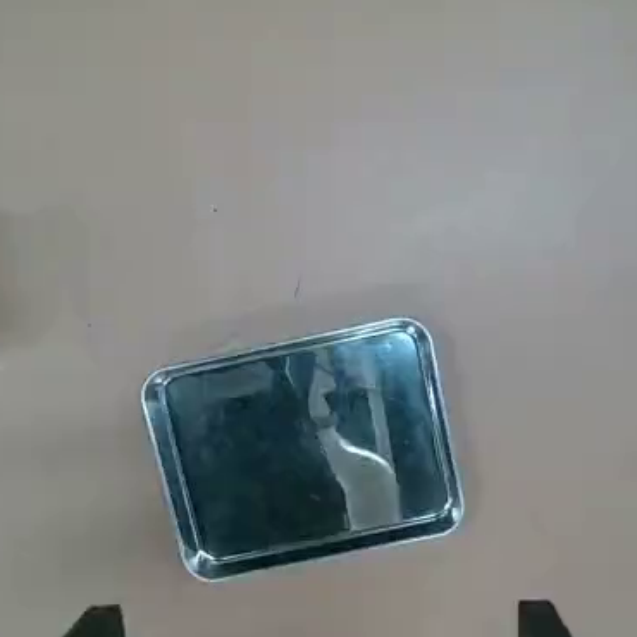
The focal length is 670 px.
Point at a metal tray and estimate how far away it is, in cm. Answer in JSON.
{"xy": [302, 448], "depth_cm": 61.2}
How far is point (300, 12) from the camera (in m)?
0.577
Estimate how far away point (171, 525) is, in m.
0.630
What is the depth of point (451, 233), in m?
0.599
